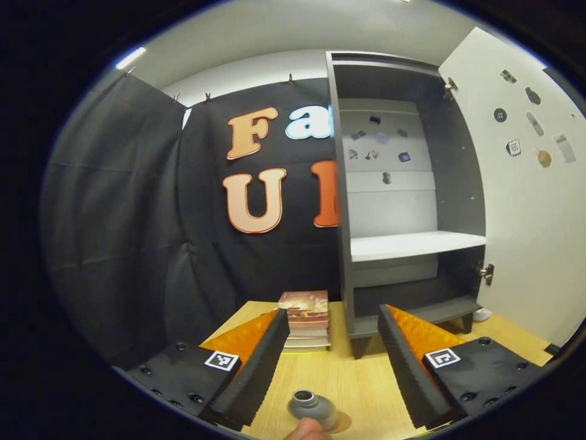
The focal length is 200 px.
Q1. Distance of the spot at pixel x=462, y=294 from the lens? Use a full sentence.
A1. From the viewpoint of this photo, the spot at pixel x=462, y=294 is 13.6 in away.

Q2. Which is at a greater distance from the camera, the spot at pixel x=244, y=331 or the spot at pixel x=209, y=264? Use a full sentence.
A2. Between the spot at pixel x=244, y=331 and the spot at pixel x=209, y=264, the one lying at greater depth is the spot at pixel x=209, y=264.

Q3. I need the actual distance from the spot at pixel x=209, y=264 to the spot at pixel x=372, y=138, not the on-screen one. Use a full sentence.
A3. The distance from the spot at pixel x=209, y=264 to the spot at pixel x=372, y=138 is 38.6 in.

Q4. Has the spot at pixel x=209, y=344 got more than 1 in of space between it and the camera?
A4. Yes

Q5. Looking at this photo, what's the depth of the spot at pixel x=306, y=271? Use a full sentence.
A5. Judging by eye, the spot at pixel x=306, y=271 is 32.6 in from the camera.

